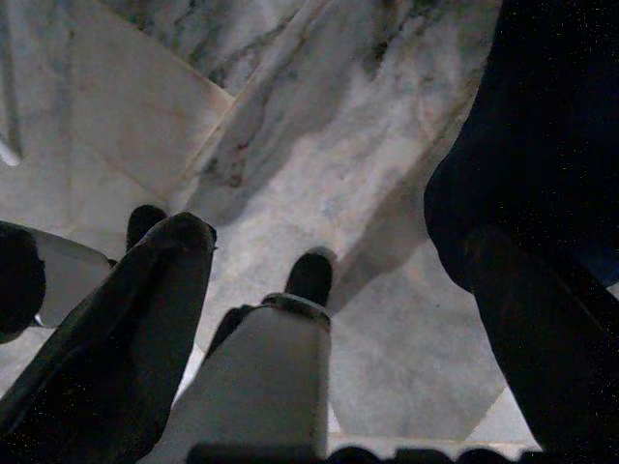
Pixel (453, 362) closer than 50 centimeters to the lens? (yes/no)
No.
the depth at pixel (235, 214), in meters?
0.620 meters.
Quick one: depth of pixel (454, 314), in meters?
0.599 meters.
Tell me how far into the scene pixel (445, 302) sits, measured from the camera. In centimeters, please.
60.0 centimeters.
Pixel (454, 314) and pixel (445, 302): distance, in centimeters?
2.3 centimeters.
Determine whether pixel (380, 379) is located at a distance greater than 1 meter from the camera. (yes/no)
No.
